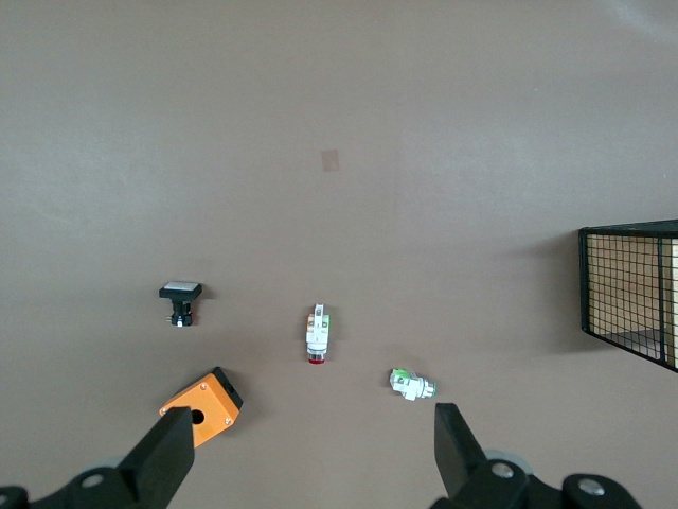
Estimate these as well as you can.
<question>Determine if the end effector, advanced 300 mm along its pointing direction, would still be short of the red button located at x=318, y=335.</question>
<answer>yes</answer>
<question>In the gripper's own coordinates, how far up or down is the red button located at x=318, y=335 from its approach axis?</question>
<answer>down: 81 mm</answer>
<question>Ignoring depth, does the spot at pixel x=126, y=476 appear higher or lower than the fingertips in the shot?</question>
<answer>lower</answer>
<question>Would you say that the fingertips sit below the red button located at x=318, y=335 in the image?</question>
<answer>yes</answer>
